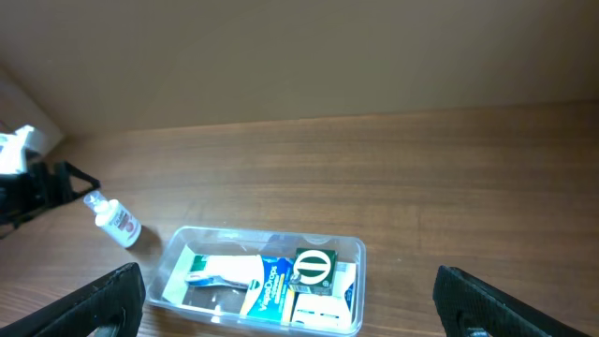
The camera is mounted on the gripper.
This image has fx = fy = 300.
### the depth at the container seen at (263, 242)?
roughly 49.9 cm

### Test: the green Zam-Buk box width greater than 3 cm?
yes

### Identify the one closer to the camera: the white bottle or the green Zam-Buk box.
the green Zam-Buk box

